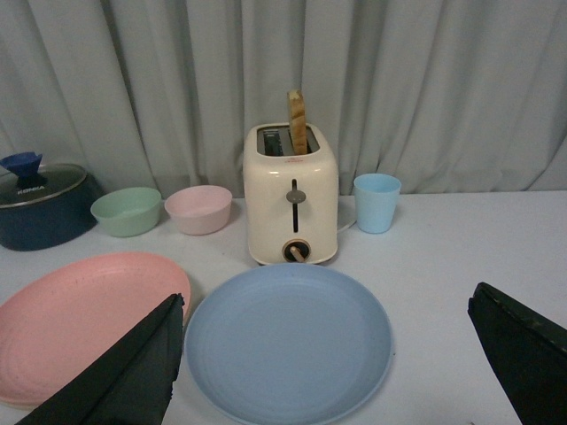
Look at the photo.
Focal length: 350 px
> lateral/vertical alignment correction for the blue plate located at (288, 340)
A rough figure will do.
Needs 0 centimeters left and 25 centimeters down to point at the blue plate located at (288, 340).
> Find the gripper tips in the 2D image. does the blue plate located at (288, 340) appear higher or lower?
In the 2D image, the blue plate located at (288, 340) appears lower than the gripper tips.
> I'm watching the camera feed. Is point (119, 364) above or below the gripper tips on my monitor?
In the image, point (119, 364) is below the gripper tips.
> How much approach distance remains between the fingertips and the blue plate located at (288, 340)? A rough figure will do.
Still 20 centimeters.
